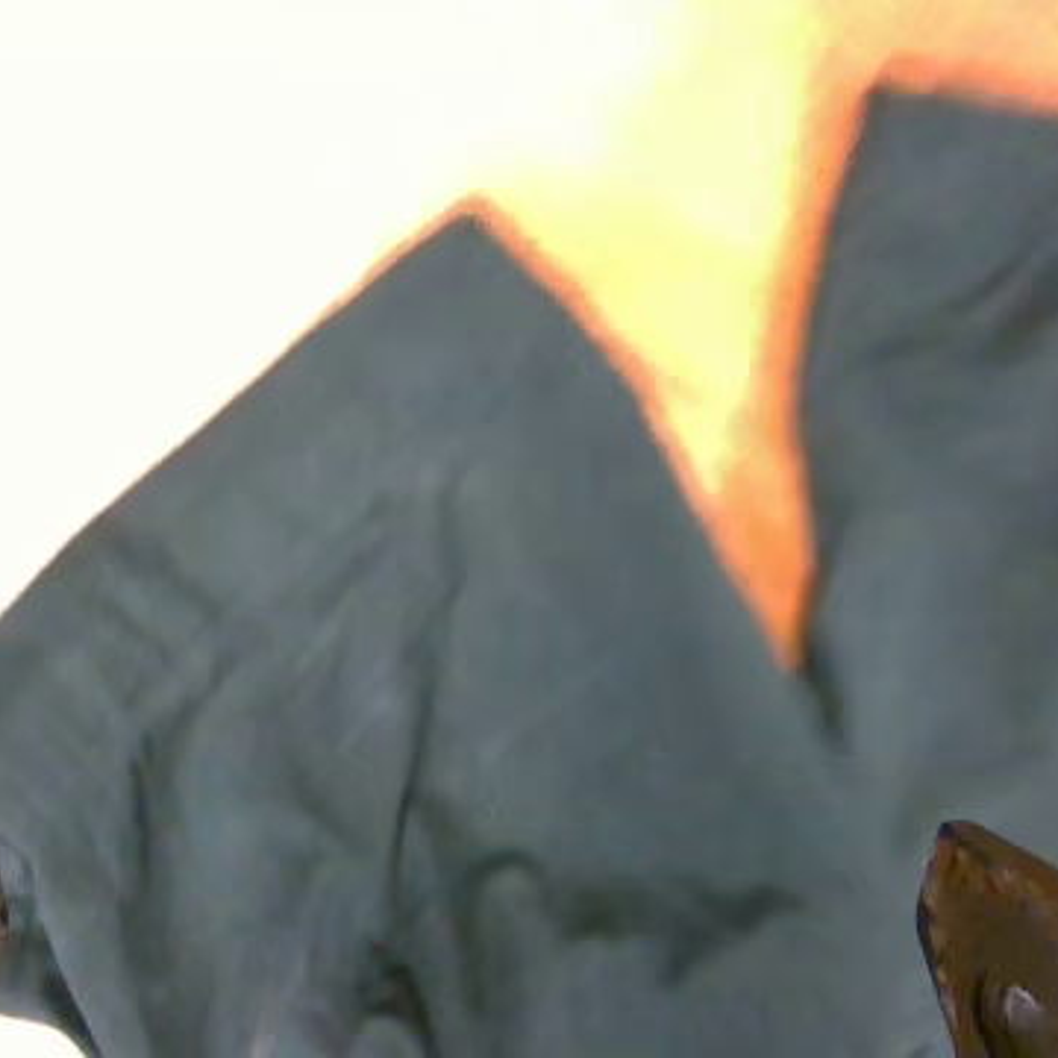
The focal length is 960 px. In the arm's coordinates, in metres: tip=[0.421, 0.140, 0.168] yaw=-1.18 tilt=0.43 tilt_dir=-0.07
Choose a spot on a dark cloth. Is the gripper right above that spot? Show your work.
Dark cloth: at (404, 774)
Where the gripper would land: (338, 601)
Gap right in the picture ~ 0.019 m
Gap up in the picture ~ -0.050 m
Picture right, in the arm's axes = (cos(yaw), sin(yaw)) = (cos(-1.18), sin(-1.18)) = (0.381, -0.925)
Picture up, in the arm's axes = (-sin(yaw), cos(yaw)) = (0.925, 0.381)
Move = gap right * picture right + gap up * picture up = 0.019 * (0.381, -0.925) + (-0.050) * (0.925, 0.381) = (-0.039, -0.037) m
Goal = tip + move = (0.421, 0.140) + (-0.039, -0.037) = (0.382, 0.103) m
Length of the move = sqrt((-0.039)**2 + (-0.037)**2) = 0.054 m
Lined up (within 0.02 m)? 0.054 >= 0.02, so no
